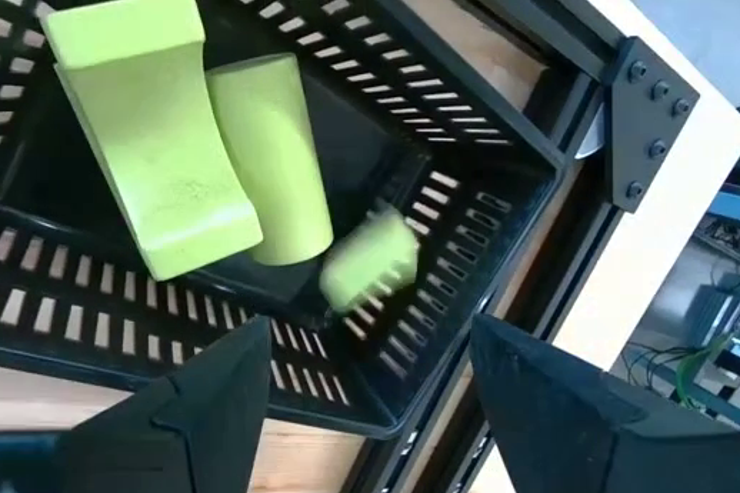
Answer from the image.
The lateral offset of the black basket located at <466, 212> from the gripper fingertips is 0.039 m to the right.
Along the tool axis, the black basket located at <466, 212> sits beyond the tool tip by 0.071 m.
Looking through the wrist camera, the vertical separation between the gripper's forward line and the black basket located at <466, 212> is 0.011 m up.
